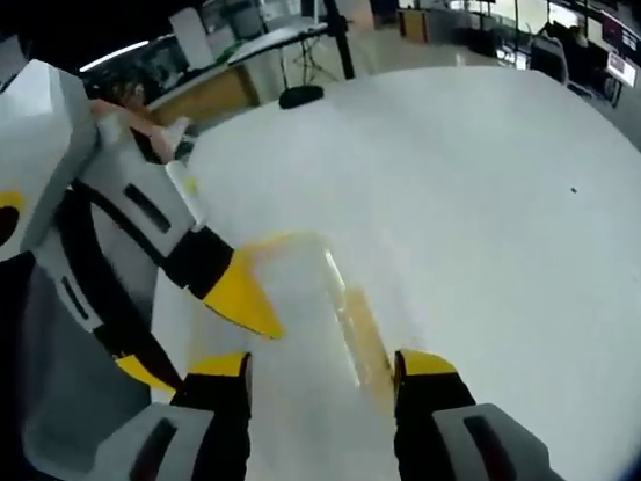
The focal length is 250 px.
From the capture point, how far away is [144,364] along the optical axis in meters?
0.099

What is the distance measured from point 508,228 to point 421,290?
0.407 ft

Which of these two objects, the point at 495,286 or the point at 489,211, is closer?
the point at 495,286

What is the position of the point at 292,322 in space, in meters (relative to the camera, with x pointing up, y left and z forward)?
(-0.073, 0.025, 0.210)

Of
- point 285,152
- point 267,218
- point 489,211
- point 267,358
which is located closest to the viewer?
point 267,358

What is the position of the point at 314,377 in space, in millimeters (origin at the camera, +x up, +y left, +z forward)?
(-111, 5, 177)

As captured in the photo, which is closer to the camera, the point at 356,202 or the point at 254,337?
the point at 254,337

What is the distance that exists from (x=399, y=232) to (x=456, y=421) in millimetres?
203

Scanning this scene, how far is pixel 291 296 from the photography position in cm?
22.5

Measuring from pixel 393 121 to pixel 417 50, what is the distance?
409.0 centimetres

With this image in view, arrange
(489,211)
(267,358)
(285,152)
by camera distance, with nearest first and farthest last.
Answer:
(267,358) < (489,211) < (285,152)

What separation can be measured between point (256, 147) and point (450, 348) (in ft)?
1.328

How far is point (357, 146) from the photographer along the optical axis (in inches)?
13.13

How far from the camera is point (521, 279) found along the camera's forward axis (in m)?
0.173

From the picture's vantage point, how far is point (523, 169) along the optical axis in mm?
242

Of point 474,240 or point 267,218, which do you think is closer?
point 474,240

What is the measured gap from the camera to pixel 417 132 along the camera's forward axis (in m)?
0.327

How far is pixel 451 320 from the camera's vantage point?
17.6 cm

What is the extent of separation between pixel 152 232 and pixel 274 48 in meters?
0.620

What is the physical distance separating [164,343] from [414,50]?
4.498 meters

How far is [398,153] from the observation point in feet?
1.005

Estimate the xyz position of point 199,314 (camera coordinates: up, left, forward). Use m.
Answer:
(-0.081, 0.130, 0.235)

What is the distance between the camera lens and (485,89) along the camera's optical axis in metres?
0.393
